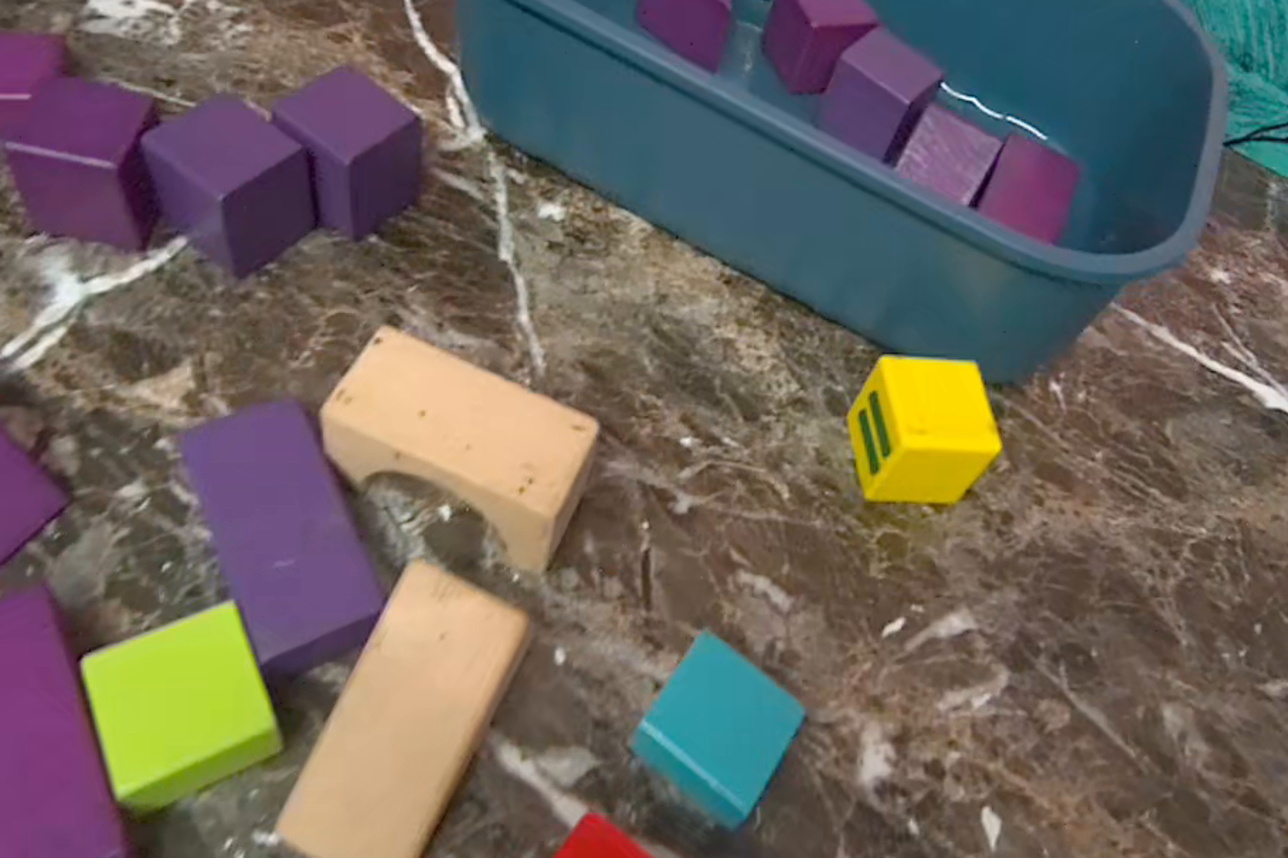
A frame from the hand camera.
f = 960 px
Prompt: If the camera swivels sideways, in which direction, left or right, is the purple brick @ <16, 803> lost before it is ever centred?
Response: right

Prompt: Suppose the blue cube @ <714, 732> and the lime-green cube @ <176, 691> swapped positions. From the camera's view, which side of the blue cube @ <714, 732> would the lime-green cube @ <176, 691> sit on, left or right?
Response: right

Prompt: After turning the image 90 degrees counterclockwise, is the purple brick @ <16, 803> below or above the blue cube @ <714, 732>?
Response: below

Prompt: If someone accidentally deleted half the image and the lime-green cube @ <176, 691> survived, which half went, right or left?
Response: right

